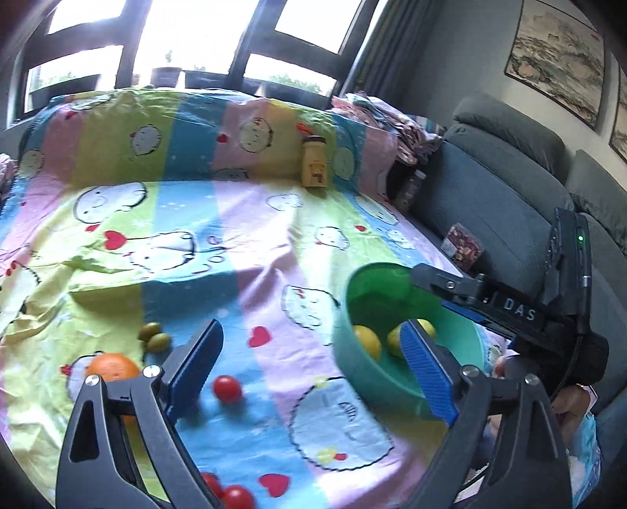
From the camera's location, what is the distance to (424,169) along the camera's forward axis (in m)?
0.781

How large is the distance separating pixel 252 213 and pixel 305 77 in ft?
4.101

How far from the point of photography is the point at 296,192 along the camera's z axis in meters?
0.550

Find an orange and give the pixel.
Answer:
(112, 366)

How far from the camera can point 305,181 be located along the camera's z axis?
0.590 metres

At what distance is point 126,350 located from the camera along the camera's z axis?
179 mm

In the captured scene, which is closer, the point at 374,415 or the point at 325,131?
the point at 374,415

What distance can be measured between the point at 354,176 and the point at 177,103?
57.0 cm

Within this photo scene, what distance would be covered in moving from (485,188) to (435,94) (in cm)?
80.1

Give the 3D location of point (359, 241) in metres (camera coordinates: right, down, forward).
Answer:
(0.093, -0.030, 0.488)

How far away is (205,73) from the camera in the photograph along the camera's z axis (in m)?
0.862

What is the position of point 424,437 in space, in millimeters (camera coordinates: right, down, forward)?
(122, 202, 190)

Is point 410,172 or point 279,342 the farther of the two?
point 410,172

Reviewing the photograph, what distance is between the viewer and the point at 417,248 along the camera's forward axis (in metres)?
0.596

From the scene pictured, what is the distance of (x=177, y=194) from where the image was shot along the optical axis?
410mm

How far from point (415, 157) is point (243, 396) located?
84.4 centimetres

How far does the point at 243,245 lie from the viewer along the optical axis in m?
0.355

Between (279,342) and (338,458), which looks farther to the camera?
(279,342)

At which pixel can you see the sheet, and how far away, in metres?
[243,235], 0.377 metres
